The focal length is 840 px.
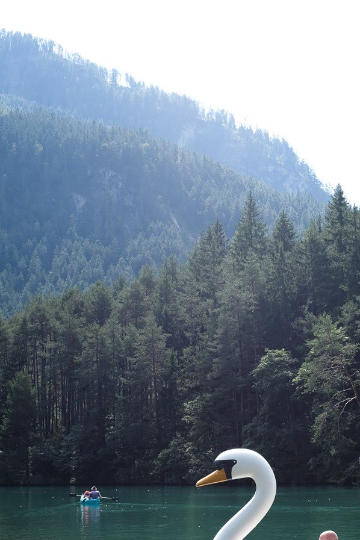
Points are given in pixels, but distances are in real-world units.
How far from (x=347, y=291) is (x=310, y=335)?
520cm

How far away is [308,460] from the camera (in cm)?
6836

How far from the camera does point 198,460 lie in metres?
77.4

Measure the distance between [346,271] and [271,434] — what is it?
16.3 meters

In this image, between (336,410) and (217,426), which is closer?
(336,410)

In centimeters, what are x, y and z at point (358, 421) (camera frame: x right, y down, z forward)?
(1331, 1132, 6227)

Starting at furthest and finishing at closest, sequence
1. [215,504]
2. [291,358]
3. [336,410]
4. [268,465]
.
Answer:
[291,358], [336,410], [215,504], [268,465]

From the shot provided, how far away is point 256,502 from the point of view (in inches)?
539

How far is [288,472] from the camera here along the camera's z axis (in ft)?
227

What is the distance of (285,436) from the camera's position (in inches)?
2791

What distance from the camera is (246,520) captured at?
44.7ft

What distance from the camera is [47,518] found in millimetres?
44054

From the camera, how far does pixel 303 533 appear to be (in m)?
30.2

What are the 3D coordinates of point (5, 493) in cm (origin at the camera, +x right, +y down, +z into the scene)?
(-1412, 1821, 6967)

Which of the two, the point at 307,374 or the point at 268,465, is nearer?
the point at 268,465

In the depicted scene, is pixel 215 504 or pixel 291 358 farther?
pixel 291 358

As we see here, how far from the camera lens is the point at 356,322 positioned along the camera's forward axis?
68.3 meters

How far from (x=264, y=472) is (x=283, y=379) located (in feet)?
193

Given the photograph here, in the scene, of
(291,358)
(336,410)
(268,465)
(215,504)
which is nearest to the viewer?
(268,465)

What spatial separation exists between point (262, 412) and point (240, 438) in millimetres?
5478

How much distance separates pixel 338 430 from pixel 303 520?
1024 inches

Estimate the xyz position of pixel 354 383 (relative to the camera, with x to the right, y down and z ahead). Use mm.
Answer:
(12958, 8442, 61897)

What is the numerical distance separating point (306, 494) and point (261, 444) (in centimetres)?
1731
